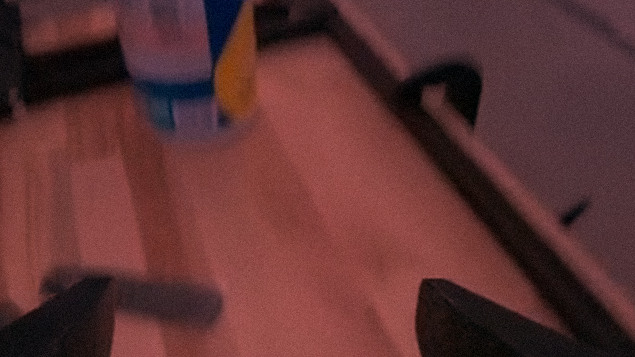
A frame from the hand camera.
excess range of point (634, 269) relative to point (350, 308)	110.8 cm
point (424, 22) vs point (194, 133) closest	point (194, 133)
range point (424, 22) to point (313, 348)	208.7 cm
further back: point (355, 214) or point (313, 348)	point (355, 214)
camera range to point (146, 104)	49.1 cm
